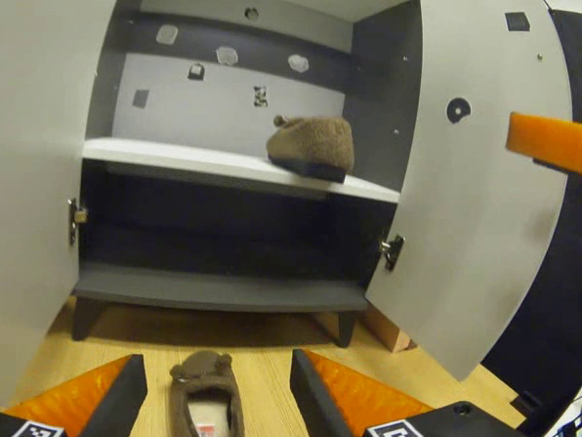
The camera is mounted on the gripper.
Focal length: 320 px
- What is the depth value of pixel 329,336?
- About 0.558 metres
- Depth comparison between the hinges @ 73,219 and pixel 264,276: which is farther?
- Pixel 264,276
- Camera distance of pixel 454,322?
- About 0.339 metres
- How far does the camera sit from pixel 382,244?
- About 0.496 metres
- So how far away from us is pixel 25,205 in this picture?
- About 0.186 metres
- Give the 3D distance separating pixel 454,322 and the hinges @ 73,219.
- About 0.496 metres
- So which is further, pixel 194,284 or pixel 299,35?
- Pixel 299,35
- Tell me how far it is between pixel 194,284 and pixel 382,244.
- About 0.303 metres
